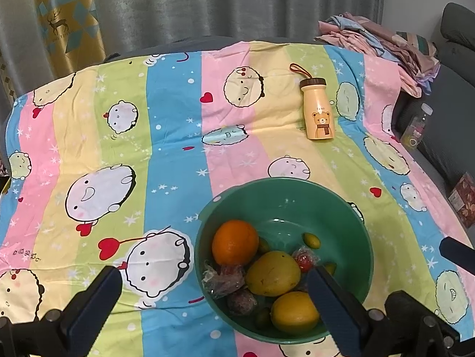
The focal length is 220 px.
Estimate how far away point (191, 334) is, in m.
0.24
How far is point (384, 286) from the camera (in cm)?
24.1
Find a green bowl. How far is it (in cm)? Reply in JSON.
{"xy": [353, 232], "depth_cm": 24.1}
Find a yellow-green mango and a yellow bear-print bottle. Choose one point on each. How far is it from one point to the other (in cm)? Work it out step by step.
Yellow-green mango: at (273, 273), depth ≈ 23.3 cm
Yellow bear-print bottle: at (318, 109), depth ≈ 41.1 cm
Offset across the image ≈ 32.2 cm
Depth offset = 41.1 − 23.3 = 17.8 cm
Straight-line distance = √(offset across the image² + depth offset²) = √(32.2² + 17.8²) = 36.8 cm
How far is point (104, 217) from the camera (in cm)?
36.3
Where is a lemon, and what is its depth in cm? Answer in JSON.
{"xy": [295, 311], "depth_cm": 20.6}
